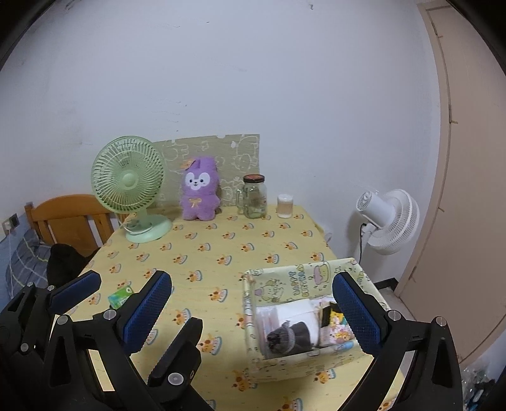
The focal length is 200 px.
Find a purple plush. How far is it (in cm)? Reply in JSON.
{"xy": [200, 194], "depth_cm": 63.3}
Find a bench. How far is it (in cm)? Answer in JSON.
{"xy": [228, 253], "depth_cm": 49.6}
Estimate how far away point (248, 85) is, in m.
0.579
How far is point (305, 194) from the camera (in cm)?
77.9
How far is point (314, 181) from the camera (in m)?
0.757
